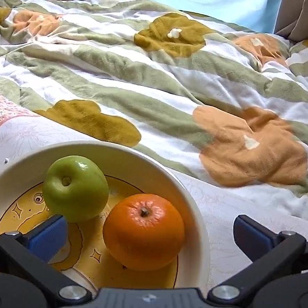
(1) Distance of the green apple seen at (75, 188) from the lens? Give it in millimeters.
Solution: Around 183mm.
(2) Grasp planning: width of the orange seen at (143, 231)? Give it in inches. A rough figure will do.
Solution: Roughly 2in.
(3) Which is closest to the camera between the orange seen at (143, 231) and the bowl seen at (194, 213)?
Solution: The orange, I think.
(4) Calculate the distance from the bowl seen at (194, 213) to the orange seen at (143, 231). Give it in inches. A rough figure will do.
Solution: I get 2in.
